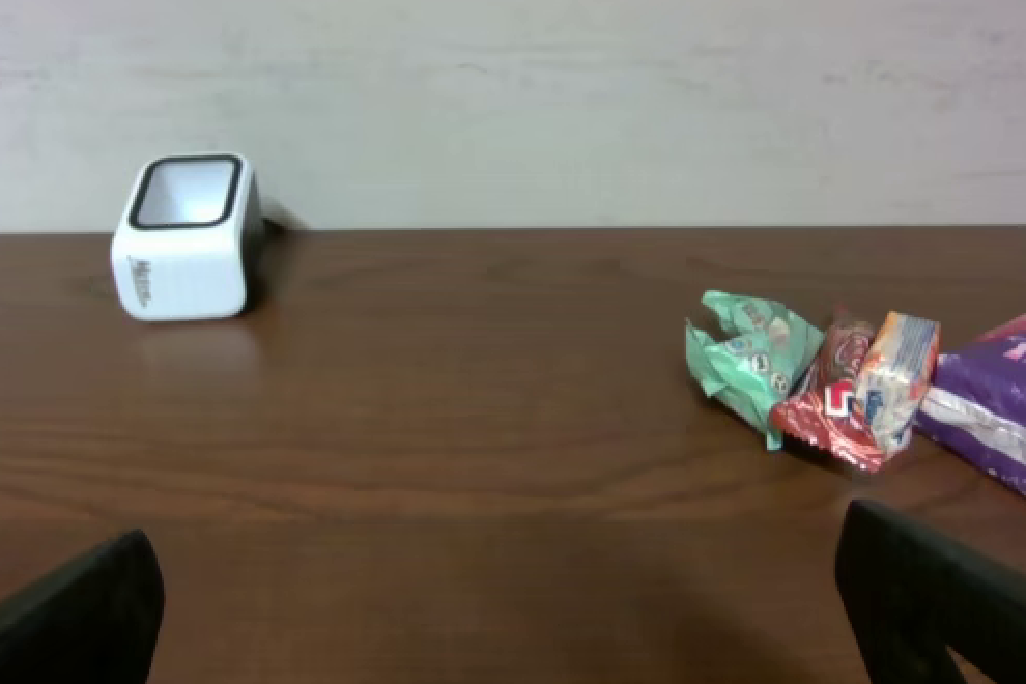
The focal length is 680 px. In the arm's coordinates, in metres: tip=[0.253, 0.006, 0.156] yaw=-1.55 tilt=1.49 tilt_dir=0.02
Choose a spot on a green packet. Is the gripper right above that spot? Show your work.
Green packet: at (747, 367)
Spot straight below the gripper: below the picture
Gap right in the picture ~ 0.139 m
Gap up in the picture ~ 0.235 m
Picture right, in the arm's axes = (cos(yaw), sin(yaw)) = (cos(-1.55), sin(-1.55)) = (0.021, -1.000)
Picture up, in the arm's axes = (-sin(yaw), cos(yaw)) = (1.000, 0.021)
Move = gap right * picture right + gap up * picture up = 0.139 * (0.021, -1.000) + 0.235 * (1.000, 0.021) = (0.238, -0.134) m
Goal = tip + move = (0.253, 0.006) + (0.238, -0.134) = (0.491, -0.128) m
Length of the move = sqrt(0.238**2 + (-0.134)**2) = 0.273 m
Lined up (within 0.02 m)? 0.273 >= 0.02, so no
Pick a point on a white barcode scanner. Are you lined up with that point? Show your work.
White barcode scanner: at (189, 237)
Spot straight below the gripper: below the picture
Gap right in the picture ~ -0.197 m
Gap up in the picture ~ 0.355 m
Picture right, in the arm's axes = (cos(yaw), sin(yaw)) = (cos(-1.55), sin(-1.55)) = (0.021, -1.000)
Picture up, in the arm's axes = (-sin(yaw), cos(yaw)) = (1.000, 0.021)
Move = gap right * picture right + gap up * picture up = -0.197 * (0.021, -1.000) + 0.355 * (1.000, 0.021) = (0.351, 0.204) m
Goal = tip + move = (0.253, 0.006) + (0.351, 0.204) = (0.604, 0.210) m
Length of the move = sqrt(0.351**2 + 0.204**2) = 0.406 m
Lined up (within 0.02 m)? 0.406 >= 0.02, so no
